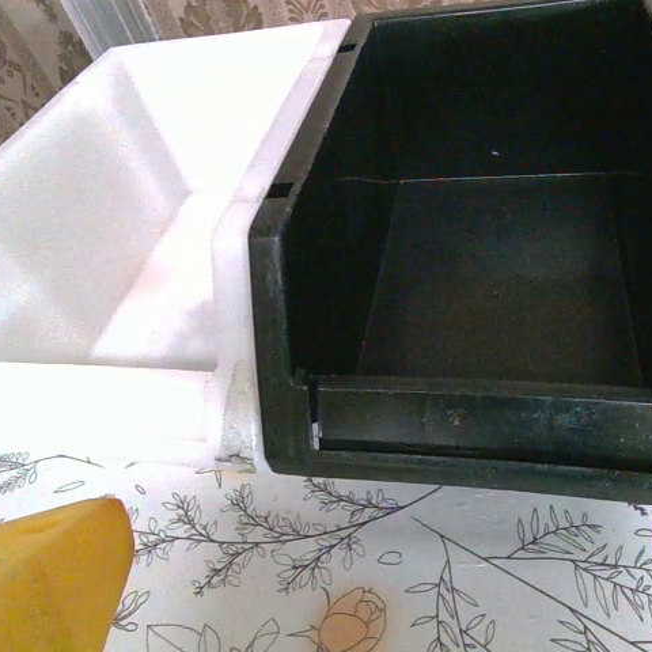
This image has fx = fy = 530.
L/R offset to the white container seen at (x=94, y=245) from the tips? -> left: 131 mm
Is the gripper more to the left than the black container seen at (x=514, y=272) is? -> yes
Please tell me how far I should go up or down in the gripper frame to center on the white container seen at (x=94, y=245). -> up: 2 mm
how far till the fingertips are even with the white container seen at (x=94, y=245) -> approx. 157 mm
